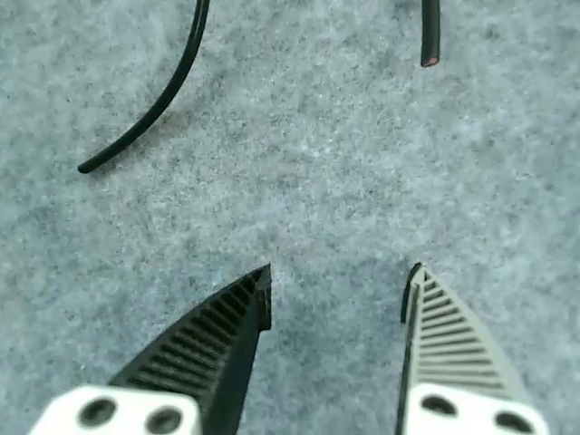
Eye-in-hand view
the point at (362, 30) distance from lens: 5.2 inches.
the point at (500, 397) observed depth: 3.0 inches.
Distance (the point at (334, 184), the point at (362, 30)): 2.0 inches.
